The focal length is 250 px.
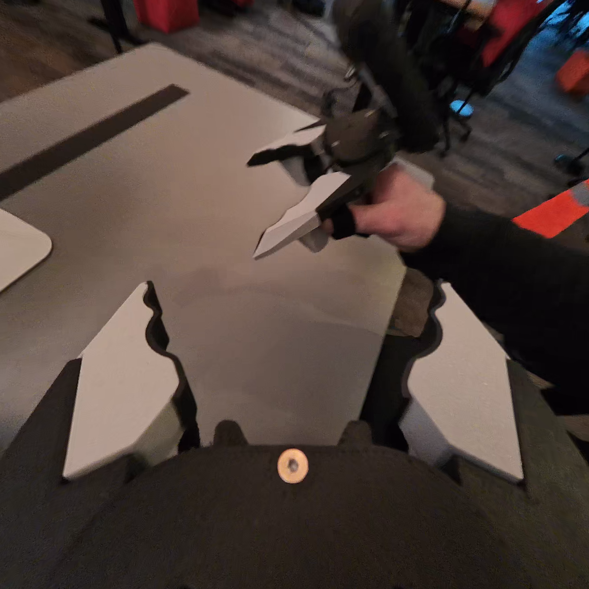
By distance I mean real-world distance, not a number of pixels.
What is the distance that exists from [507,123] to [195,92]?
3135 mm

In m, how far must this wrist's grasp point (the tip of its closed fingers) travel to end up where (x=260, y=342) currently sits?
0.197

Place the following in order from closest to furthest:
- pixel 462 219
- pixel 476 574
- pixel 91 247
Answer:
pixel 476 574, pixel 462 219, pixel 91 247

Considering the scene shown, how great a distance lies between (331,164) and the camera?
224mm

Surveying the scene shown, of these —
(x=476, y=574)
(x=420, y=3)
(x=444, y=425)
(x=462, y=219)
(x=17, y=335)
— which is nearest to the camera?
(x=476, y=574)

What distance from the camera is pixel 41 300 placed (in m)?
0.302

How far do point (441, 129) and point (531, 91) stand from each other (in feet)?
6.448

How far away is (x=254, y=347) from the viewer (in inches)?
12.67

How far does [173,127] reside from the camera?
0.483 m

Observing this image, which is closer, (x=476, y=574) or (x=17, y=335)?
(x=476, y=574)

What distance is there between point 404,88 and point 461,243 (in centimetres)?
14.5

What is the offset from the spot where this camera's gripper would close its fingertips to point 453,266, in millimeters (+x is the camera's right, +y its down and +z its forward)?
(166, -13, 106)

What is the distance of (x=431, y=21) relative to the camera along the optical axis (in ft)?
3.961

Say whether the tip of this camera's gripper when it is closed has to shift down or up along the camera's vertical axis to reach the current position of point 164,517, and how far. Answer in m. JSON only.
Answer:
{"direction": "down", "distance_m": 0.054}

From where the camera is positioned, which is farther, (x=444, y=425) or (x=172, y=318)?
(x=172, y=318)

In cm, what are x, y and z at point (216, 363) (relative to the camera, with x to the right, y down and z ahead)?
(-9.6, 8.5, 30.5)

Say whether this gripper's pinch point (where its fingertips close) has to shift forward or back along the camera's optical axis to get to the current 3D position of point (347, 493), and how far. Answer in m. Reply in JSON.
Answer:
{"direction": "back", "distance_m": 0.106}

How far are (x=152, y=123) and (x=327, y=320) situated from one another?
1.652 ft

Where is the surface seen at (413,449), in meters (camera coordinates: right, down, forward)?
(0.032, 0.042, 0.067)

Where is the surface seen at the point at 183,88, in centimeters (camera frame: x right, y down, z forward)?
(-24.5, -45.6, 54.7)

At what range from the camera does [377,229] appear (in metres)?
0.225

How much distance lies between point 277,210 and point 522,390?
1.368 feet

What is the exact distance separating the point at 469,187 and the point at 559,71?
3330mm

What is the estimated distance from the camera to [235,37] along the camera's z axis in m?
2.109

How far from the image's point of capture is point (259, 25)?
7.566 feet

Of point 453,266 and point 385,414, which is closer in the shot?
point 453,266

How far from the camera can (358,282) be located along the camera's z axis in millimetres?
396
